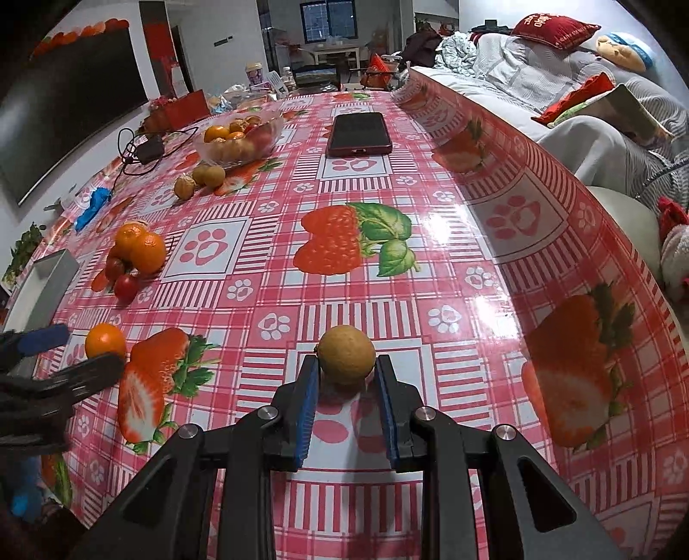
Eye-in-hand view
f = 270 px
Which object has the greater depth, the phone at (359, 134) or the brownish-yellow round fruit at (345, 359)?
The phone sits farther back.

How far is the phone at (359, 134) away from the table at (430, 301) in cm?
About 24.9 cm, straight-line.

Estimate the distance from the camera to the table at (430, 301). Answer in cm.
I'd say 14.8 cm.

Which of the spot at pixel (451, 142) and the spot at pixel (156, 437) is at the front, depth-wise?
That's the spot at pixel (156, 437).

